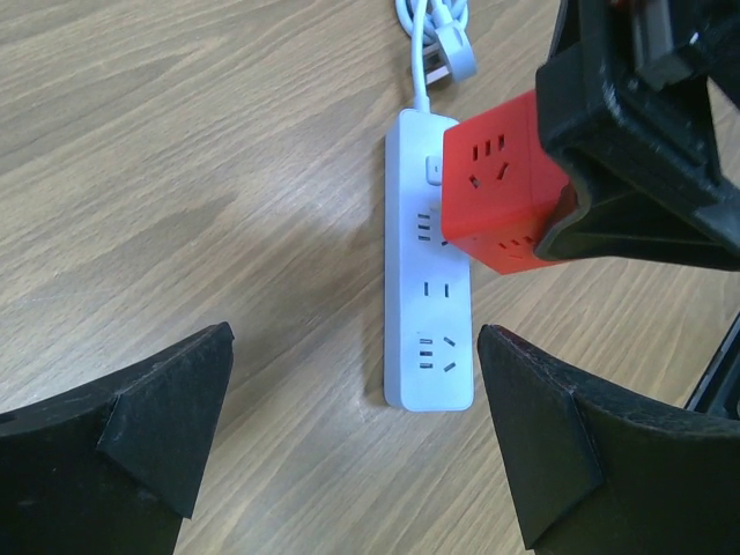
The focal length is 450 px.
**Which one is more distant from the lens: pixel (x=627, y=215) or pixel (x=244, y=384)?**
Pixel (x=244, y=384).

**What's the distance to pixel (x=703, y=330) from the camera position?**
~36.5 centimetres.

**What distance is there between pixel (x=375, y=513) and pixel (x=552, y=471)?**
~17.4 centimetres.

**Pixel (x=375, y=513) vs pixel (x=552, y=471): is the first one farther from the camera? (Y/N)**
Y.

**need distance pixel (x=244, y=384) to pixel (x=627, y=215)**
~18.5 centimetres.

**I want to know how far pixel (x=21, y=94) is from the camera.**
~21.7 centimetres.

